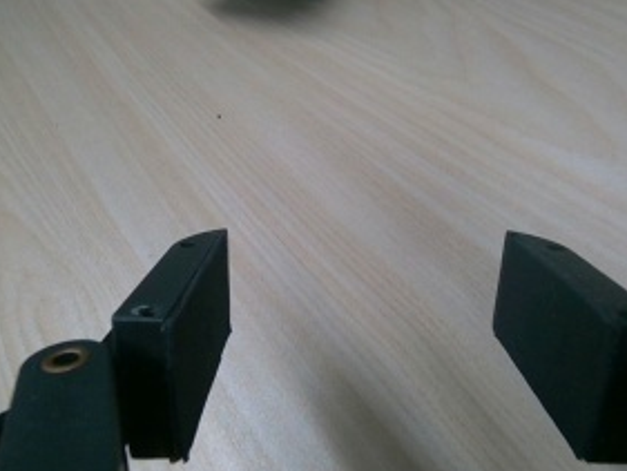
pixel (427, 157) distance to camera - 16 cm
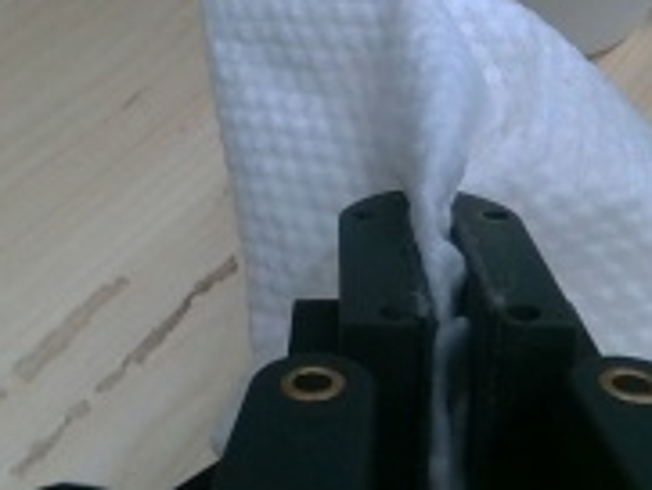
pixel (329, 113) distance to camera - 14 cm
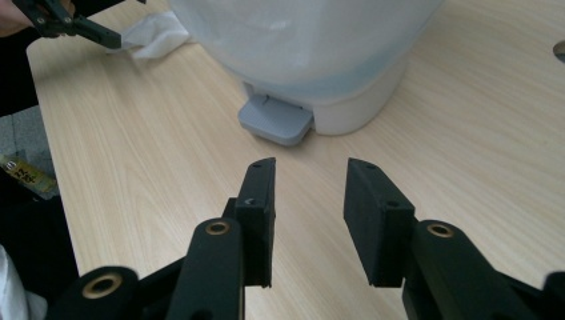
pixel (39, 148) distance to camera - 124 cm
